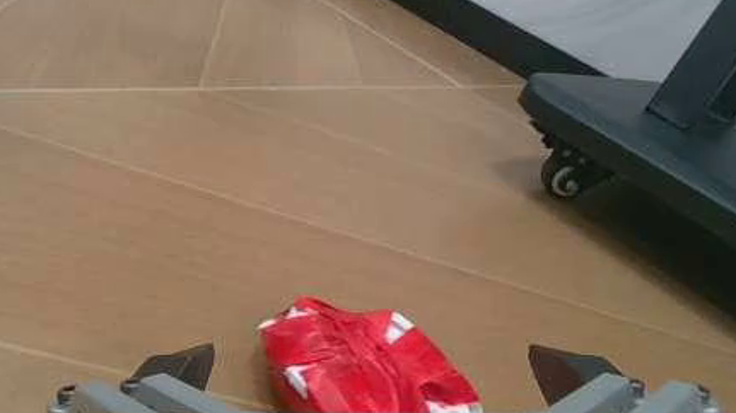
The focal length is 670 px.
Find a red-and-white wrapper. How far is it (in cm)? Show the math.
Position in the image: (362, 359)
Edges: (265, 356), (446, 356)
Size in pixels = 446 − 265 = 181 px
True size ≈ 6.6 cm
Depth = focal length × true size / size in pixels = 670 × 6.6 / 181 = 24.4 cm
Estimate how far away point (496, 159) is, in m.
0.594
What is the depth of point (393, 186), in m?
0.455
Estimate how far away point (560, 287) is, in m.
0.423
